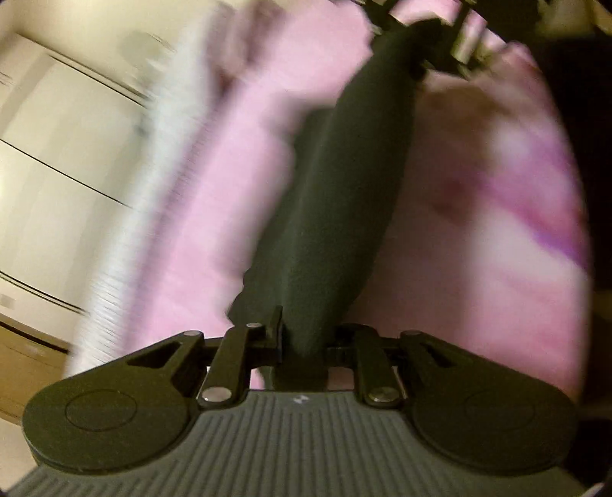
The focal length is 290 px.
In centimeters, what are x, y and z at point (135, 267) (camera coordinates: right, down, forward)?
(-44.3, 6.0, 67.7)

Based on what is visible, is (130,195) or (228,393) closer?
(228,393)

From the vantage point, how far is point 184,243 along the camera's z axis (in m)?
0.64

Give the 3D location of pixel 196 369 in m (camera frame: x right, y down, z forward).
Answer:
(-0.033, 0.039, 0.080)

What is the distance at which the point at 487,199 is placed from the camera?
16.4 cm

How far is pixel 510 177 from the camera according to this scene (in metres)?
0.15

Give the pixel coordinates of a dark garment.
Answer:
[329, 214]

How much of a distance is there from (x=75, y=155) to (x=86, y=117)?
307 mm

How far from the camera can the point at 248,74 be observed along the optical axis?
0.85 meters

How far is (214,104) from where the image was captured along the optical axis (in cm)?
83.9

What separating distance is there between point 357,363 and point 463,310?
113 millimetres

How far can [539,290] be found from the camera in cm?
11.8

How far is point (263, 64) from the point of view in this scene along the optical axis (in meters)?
0.84

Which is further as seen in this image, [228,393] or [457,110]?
[457,110]

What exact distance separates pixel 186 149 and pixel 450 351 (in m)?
0.87

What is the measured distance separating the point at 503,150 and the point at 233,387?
22.0 cm

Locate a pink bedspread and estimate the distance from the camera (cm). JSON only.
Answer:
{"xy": [214, 199], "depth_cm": 59.9}

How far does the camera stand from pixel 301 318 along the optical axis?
10.5 cm

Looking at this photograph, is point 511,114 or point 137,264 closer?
point 511,114
